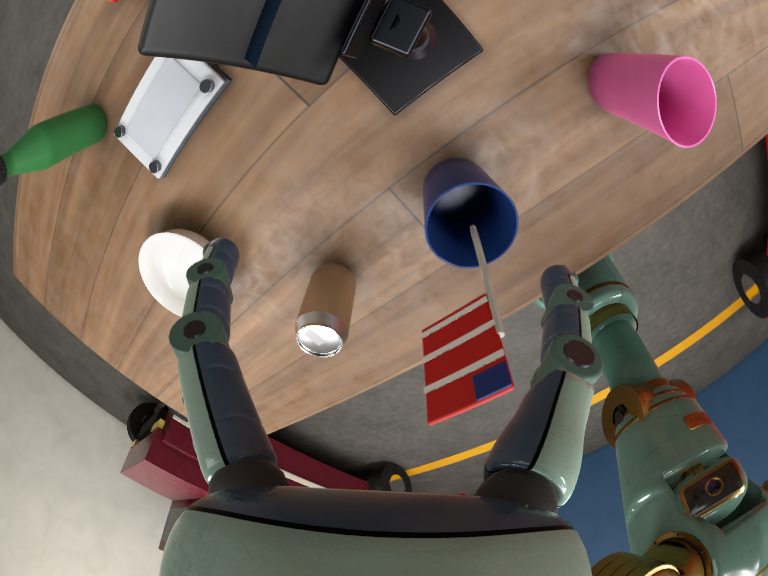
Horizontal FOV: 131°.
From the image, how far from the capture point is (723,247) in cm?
129.6

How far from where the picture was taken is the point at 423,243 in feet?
1.372

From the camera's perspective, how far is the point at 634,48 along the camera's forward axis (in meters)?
0.239

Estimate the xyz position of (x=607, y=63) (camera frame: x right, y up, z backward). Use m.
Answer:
(0.229, 0.231, -0.235)

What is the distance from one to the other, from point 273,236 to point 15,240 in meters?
0.682

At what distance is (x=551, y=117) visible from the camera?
0.310 meters

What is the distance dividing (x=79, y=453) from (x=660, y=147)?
4.652 metres

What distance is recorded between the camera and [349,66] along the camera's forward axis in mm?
285

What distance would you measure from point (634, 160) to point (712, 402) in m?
3.701

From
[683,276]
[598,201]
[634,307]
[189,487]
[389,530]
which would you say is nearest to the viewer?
[389,530]

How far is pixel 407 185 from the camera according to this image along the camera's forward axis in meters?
0.372

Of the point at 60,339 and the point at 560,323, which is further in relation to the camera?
the point at 60,339

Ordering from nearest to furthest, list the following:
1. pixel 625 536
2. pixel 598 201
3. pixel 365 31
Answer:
1. pixel 365 31
2. pixel 598 201
3. pixel 625 536

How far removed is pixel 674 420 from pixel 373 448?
103.61 inches

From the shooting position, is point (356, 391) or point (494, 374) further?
point (356, 391)

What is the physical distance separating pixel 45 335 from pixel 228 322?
12.668 feet

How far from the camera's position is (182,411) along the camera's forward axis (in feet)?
2.402

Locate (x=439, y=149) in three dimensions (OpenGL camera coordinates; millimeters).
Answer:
(61, 152, -344)

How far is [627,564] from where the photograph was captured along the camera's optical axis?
0.183 m

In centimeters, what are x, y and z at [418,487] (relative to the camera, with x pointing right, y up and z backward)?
(37.9, -219.4, -322.7)

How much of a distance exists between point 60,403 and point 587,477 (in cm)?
582.6

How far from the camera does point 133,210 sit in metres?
0.390

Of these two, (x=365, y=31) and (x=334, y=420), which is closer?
(x=365, y=31)
